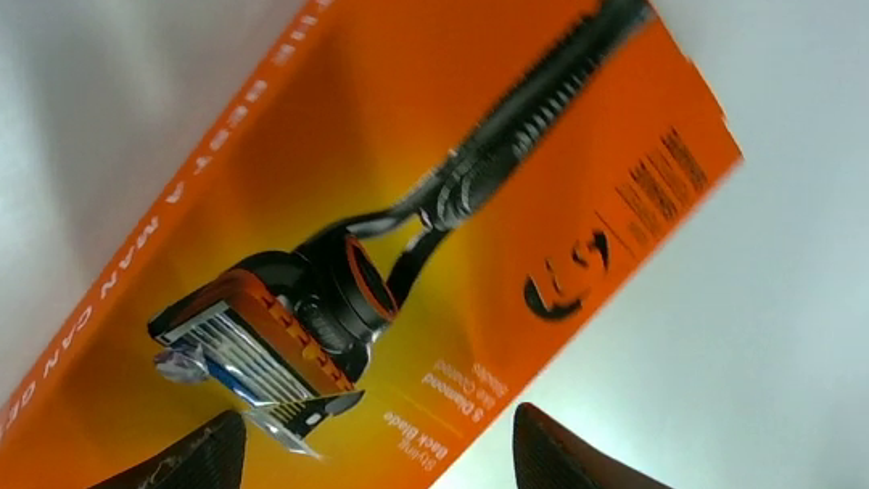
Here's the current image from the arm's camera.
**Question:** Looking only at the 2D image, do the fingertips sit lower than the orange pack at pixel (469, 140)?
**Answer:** Yes.

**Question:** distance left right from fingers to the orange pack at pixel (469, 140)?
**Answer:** It comes to 2 centimeters to the right.

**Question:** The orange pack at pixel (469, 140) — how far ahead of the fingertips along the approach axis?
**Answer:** About 3 centimeters.

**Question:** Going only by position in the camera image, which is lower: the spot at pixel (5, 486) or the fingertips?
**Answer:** The spot at pixel (5, 486) is lower in the camera image.

